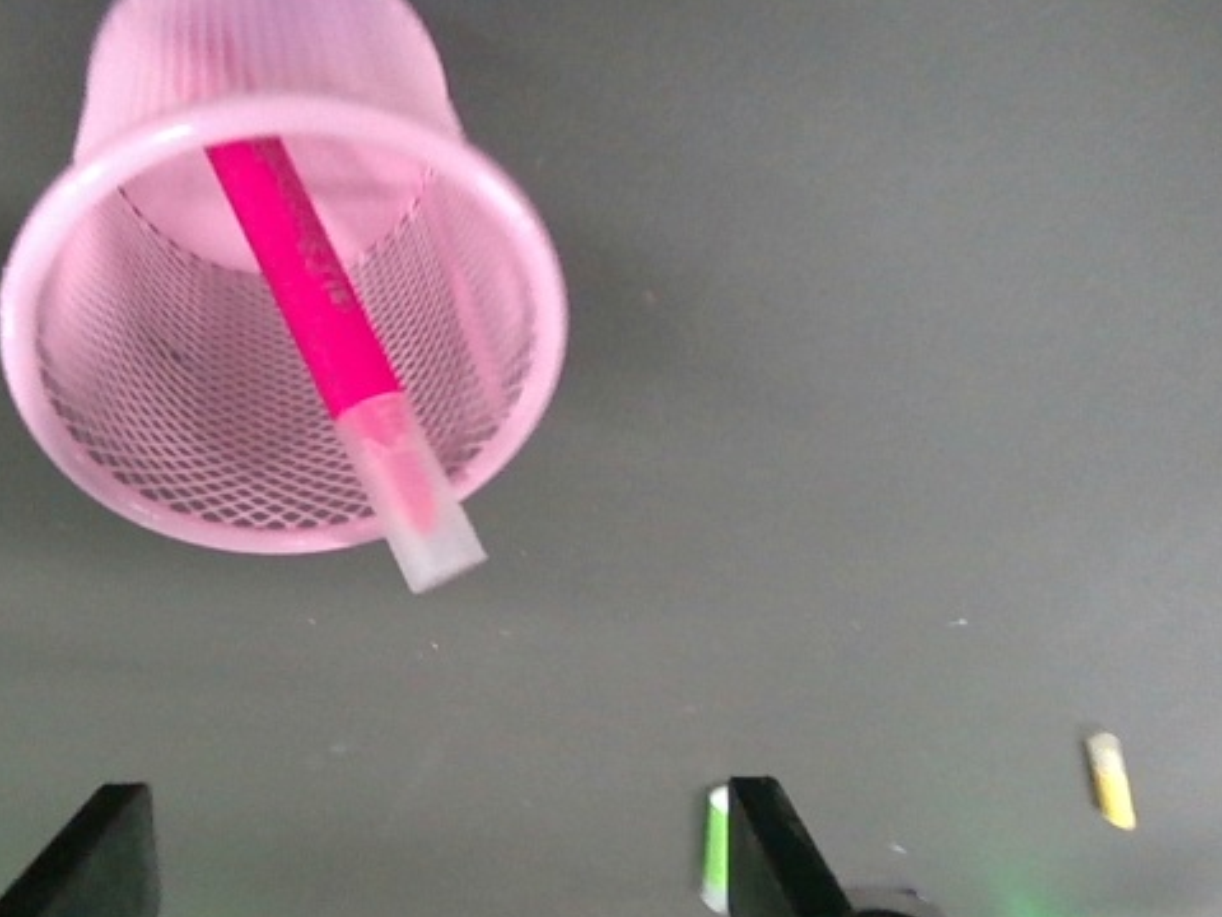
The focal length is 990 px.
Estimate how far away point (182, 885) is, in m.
0.448
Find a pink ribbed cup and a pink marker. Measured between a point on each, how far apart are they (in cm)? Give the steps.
Pink ribbed cup: pixel (156, 378), depth ≈ 19.5 cm
Pink marker: pixel (406, 485), depth ≈ 17.4 cm
Gap across the image ≈ 5.6 cm
Depth gap = 19.5 − 17.4 = 2.1 cm
Straight-line distance = √(gap across the image² + depth gap²) = √(5.6² + 2.1²) = 6.0 cm
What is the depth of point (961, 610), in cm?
43.6
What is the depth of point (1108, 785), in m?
0.604
